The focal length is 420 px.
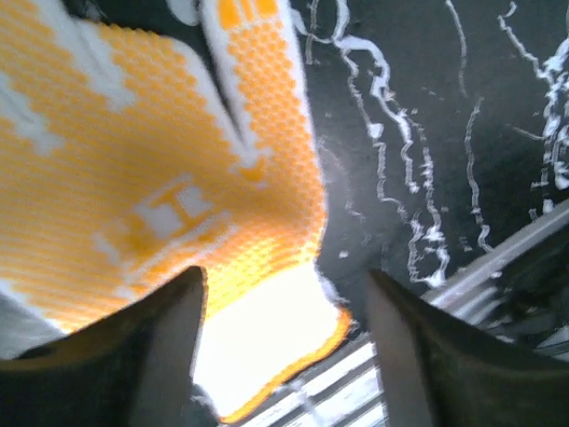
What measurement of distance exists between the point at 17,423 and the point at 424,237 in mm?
199

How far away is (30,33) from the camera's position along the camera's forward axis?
0.12 metres

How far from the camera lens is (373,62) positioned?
0.584 ft

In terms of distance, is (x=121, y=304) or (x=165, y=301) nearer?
(x=165, y=301)

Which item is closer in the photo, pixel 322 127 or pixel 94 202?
pixel 94 202

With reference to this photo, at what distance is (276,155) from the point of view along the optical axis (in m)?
0.17

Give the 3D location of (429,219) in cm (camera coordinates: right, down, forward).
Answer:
(7.5, 0.3, 21.8)

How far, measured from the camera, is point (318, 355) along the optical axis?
20.5 centimetres

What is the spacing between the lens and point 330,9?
0.17m

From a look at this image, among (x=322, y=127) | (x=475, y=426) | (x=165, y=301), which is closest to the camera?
(x=475, y=426)

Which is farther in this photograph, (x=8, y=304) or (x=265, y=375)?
(x=265, y=375)

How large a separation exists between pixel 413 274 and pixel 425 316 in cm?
13.5

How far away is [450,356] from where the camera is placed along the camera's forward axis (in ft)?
0.24

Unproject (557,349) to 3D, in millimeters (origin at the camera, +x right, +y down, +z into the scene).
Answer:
(202, 101, 306)

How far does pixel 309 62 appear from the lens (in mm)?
168

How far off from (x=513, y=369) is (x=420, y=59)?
0.16 metres

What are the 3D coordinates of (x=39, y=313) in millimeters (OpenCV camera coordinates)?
(-90, 37, 154)

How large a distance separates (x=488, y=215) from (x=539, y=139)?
4.9 centimetres

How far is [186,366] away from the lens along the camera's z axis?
128 mm

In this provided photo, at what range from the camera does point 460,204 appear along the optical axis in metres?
0.22

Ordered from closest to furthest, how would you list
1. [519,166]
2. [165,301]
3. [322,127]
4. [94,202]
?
[165,301] < [94,202] < [322,127] < [519,166]

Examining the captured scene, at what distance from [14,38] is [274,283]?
0.12 metres

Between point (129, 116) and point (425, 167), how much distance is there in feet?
0.45
